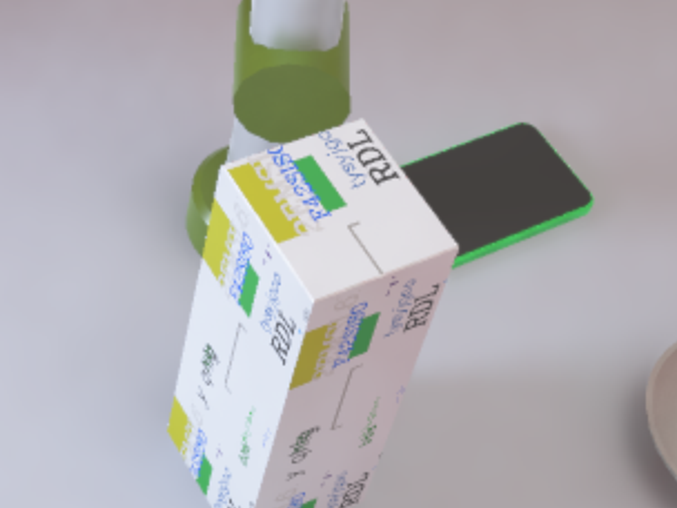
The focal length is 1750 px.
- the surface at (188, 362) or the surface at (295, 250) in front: the surface at (295, 250)
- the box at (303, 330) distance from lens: 676 mm
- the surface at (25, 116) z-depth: 954 mm
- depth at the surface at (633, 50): 1075 mm
